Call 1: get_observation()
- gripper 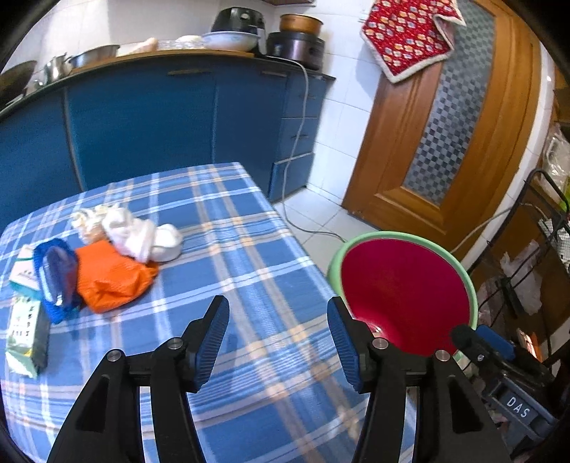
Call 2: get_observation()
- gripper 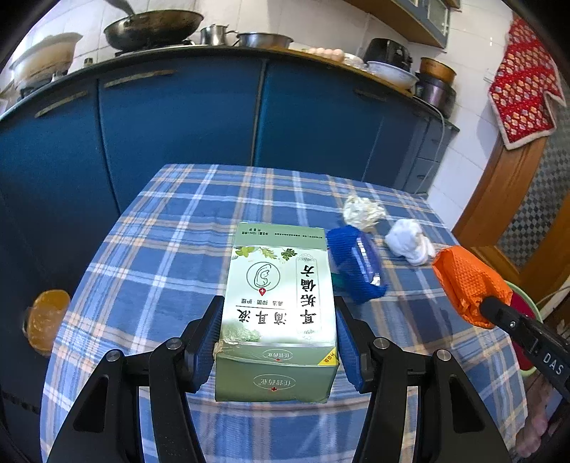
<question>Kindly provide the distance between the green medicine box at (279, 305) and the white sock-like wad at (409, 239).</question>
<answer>20.6 centimeters</answer>
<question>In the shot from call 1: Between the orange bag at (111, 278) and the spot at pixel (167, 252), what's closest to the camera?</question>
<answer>The orange bag at (111, 278)</answer>
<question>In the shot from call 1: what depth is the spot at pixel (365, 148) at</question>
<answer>106.1 centimeters</answer>
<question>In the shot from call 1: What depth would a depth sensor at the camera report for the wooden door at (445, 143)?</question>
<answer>78.3 centimeters</answer>
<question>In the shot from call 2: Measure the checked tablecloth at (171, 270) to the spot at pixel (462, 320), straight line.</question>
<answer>34.6 centimeters</answer>
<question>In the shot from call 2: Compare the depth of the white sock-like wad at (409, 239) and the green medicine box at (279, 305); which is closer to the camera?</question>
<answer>The green medicine box</answer>
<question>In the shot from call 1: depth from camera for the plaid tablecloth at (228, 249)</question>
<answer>23.2 centimeters</answer>
